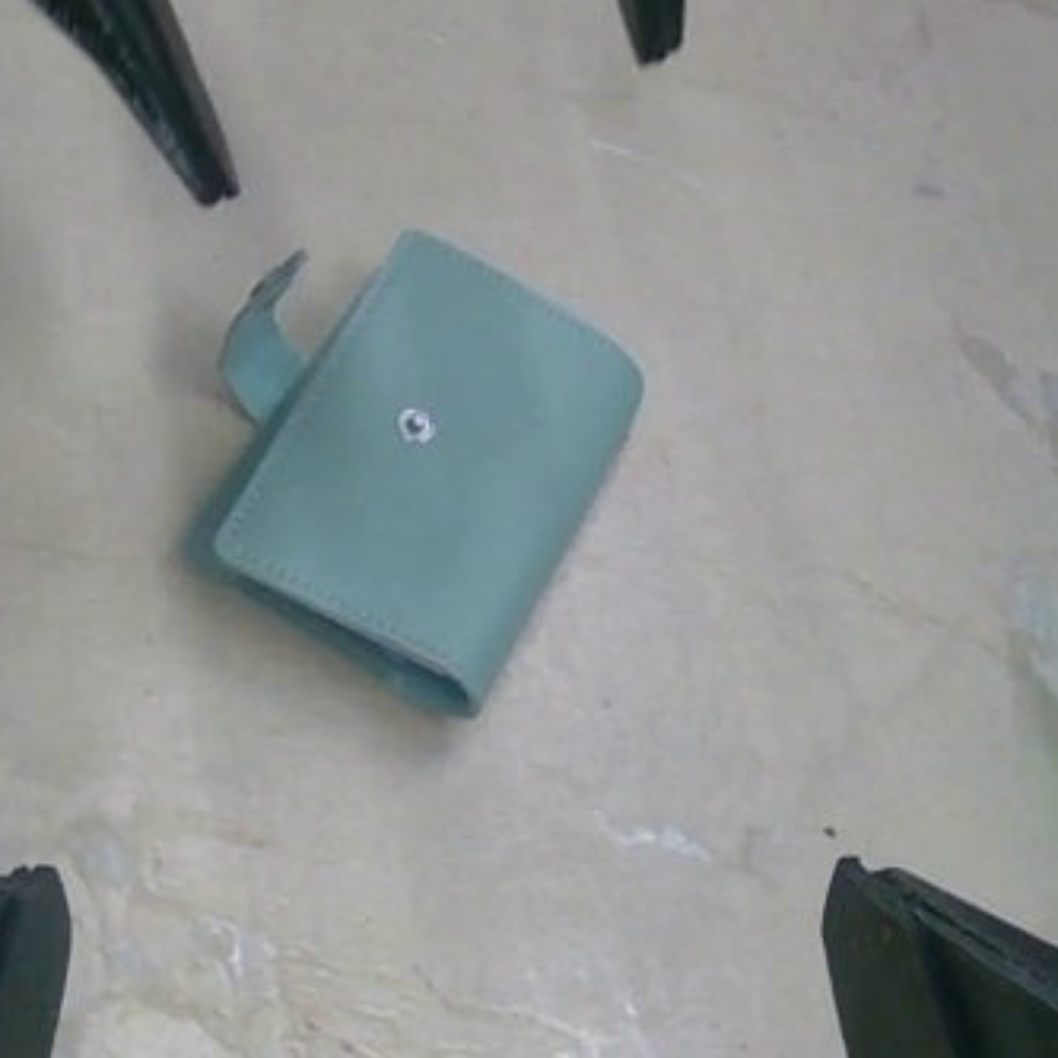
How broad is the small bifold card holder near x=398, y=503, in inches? Best guess: 3.7 inches.
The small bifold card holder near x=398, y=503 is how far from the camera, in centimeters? 31.4 centimeters.
